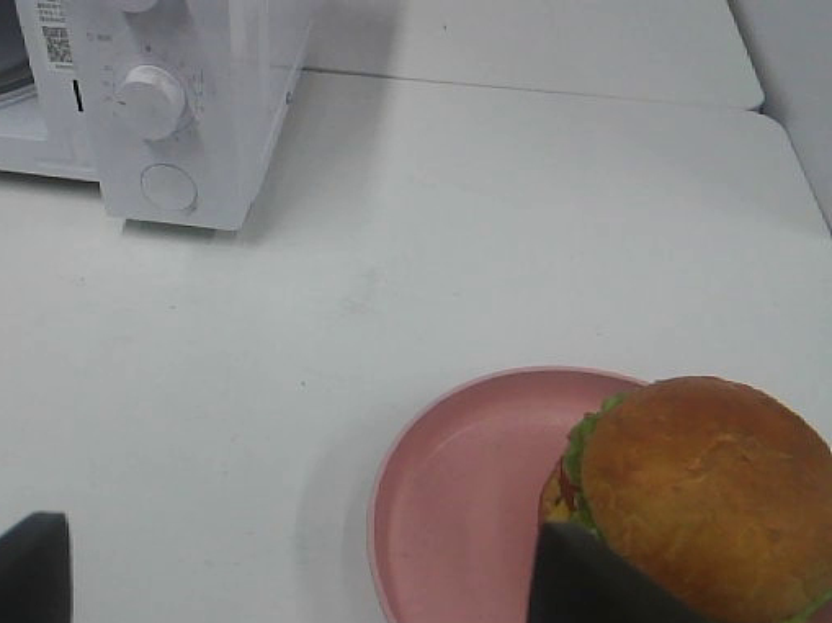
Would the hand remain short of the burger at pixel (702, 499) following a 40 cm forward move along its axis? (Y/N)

N.

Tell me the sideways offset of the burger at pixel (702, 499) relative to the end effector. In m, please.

I'd say 0.152 m to the right.

